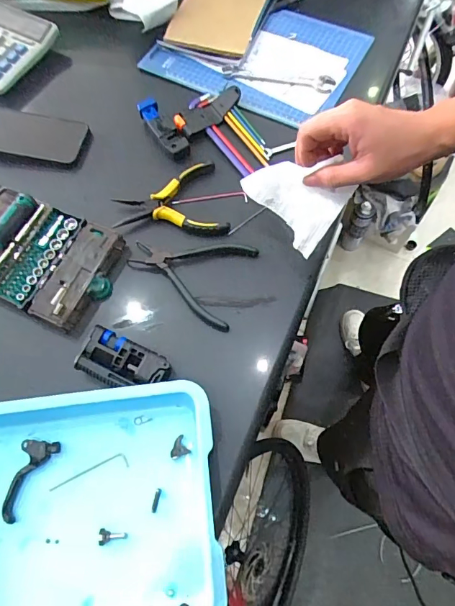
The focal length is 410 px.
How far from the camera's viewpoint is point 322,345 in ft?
4.345

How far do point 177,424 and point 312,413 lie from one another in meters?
0.919

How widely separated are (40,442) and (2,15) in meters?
0.684

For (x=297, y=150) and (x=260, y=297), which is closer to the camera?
(x=297, y=150)

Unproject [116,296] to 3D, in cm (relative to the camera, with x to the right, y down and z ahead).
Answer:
(-14.0, -0.9, 51.8)

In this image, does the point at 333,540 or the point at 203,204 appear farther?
the point at 333,540

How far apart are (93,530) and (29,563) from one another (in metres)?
0.069

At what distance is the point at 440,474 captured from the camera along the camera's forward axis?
0.320 metres

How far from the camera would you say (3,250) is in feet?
1.688

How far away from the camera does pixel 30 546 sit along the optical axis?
41.6 cm

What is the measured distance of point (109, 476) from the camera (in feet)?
1.439

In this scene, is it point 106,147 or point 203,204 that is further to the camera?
point 106,147

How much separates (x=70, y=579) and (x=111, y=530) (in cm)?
5.7

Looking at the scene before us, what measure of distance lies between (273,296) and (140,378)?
18.7 centimetres

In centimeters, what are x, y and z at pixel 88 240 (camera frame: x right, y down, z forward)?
(-17.3, -7.9, 51.6)

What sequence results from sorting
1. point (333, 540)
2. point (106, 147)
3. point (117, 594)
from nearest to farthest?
point (117, 594), point (106, 147), point (333, 540)

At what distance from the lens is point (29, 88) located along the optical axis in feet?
2.214

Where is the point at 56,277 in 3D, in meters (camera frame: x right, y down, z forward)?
(-0.206, -0.031, 0.497)

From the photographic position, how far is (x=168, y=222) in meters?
0.546

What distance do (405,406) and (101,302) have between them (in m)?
0.363

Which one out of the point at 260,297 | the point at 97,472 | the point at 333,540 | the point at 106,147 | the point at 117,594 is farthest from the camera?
the point at 333,540

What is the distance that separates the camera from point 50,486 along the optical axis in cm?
43.8

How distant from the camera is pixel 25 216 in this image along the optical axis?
520mm
